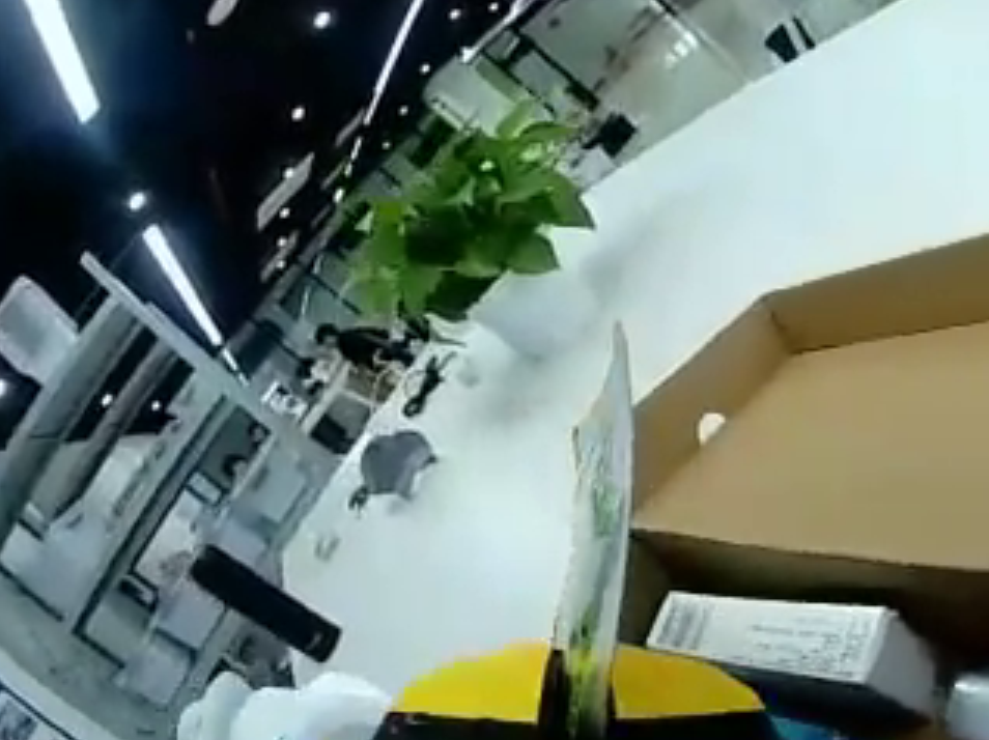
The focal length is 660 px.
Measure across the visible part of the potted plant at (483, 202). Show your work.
True size: about 26.1 cm
Opposite edges: (456, 321), (501, 127)
Size in pixels = sqrt((501 - 456)^2 + (321 - 127)^2) = 199 px
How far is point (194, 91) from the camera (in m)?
3.43
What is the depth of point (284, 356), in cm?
560.8
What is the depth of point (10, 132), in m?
2.16
